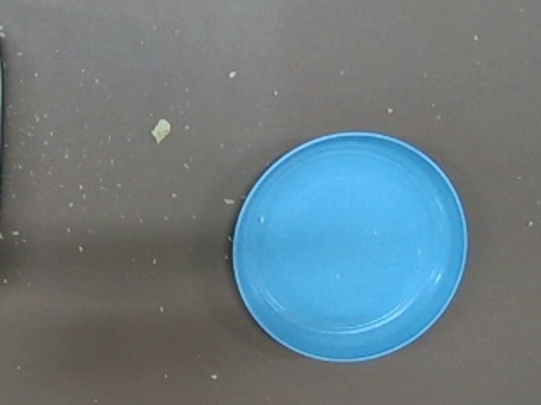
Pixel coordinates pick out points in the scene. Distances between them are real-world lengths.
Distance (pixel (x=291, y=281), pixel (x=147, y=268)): 12.6 cm
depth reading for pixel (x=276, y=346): 59.8 cm
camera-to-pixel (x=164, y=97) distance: 54.6 cm
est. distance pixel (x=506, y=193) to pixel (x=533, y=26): 14.1 cm
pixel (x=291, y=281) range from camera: 58.3 cm
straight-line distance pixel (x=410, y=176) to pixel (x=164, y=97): 21.8 cm
